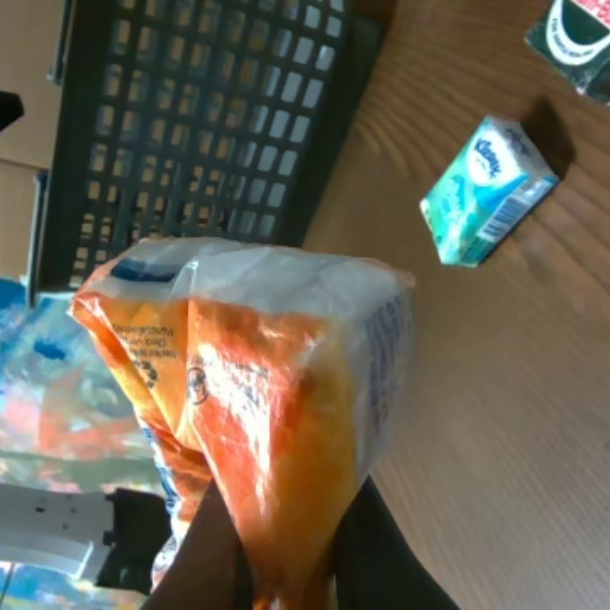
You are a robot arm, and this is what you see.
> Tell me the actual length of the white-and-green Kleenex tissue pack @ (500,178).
0.075m
